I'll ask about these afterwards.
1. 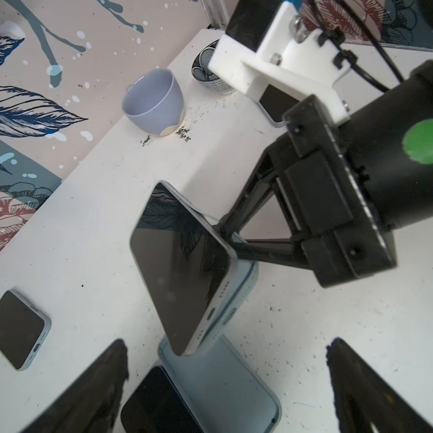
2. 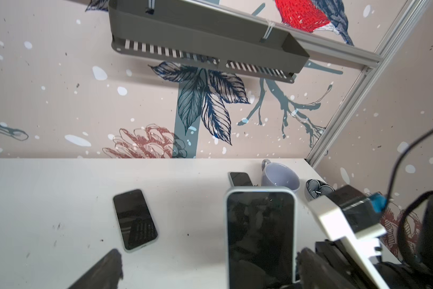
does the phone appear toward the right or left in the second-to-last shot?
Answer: Left.
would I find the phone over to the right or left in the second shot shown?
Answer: Left.
